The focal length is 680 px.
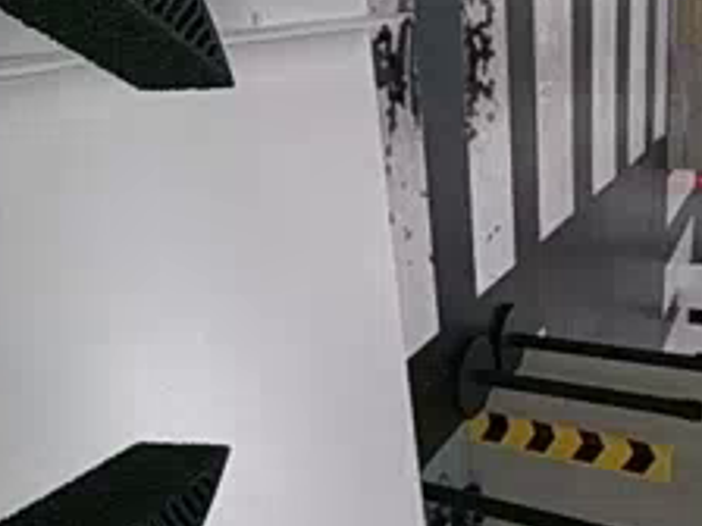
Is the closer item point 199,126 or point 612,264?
point 199,126

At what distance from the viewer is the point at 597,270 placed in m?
4.183

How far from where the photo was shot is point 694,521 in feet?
7.445

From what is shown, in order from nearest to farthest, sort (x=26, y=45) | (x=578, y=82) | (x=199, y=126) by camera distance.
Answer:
(x=26, y=45), (x=199, y=126), (x=578, y=82)

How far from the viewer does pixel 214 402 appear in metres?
0.487

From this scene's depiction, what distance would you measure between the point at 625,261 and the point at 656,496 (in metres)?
2.843

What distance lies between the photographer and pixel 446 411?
8.312 feet

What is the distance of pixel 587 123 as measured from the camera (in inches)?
146.07

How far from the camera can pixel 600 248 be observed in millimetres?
4184

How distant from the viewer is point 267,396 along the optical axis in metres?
0.529

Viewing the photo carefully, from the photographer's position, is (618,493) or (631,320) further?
(631,320)

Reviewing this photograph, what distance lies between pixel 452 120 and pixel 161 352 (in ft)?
6.733

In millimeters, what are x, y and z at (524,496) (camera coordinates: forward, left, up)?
(2660, -702, -947)

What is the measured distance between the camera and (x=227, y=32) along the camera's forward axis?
44.2 centimetres

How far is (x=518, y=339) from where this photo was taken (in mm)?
2906

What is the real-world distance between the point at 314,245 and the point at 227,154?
0.115 meters

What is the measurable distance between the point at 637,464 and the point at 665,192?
4.507 m

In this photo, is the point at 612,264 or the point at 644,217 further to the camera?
the point at 644,217

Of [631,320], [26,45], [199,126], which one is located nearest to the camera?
[26,45]

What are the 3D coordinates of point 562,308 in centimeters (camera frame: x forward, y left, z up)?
(365.3, -117.9, -25.5)

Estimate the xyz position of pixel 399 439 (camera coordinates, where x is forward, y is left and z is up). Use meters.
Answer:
(0.694, -0.051, -0.181)

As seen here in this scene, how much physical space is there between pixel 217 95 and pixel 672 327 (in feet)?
23.893

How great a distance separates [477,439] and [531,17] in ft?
5.972
